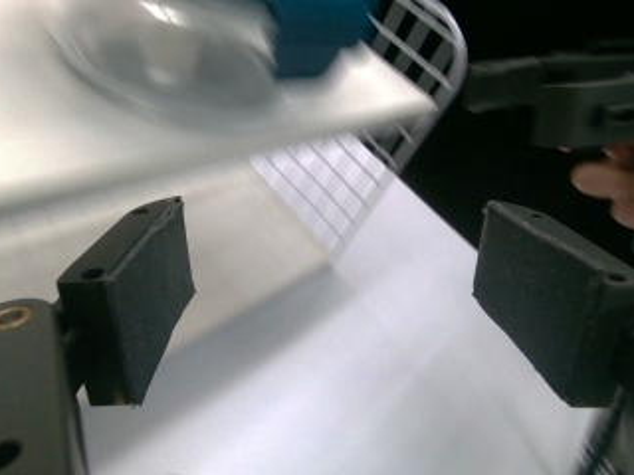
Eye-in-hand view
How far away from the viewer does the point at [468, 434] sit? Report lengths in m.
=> 0.388 m.
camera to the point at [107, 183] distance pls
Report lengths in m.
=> 0.153 m.
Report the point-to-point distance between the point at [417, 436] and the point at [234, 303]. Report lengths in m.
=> 0.191 m.
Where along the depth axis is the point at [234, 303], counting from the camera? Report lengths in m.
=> 0.359 m.
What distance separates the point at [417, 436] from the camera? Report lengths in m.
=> 0.365 m.
